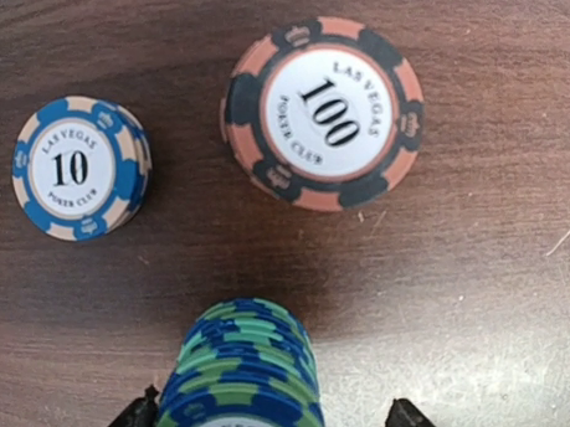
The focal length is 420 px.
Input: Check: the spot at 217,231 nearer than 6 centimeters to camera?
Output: no
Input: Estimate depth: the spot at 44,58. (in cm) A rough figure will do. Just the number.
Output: 12
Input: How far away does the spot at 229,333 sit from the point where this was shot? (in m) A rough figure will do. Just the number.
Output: 0.10
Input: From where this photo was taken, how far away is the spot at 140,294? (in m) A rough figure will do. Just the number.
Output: 0.13
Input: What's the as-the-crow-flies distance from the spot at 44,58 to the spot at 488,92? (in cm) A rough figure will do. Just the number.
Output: 15
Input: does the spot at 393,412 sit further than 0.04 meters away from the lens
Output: yes
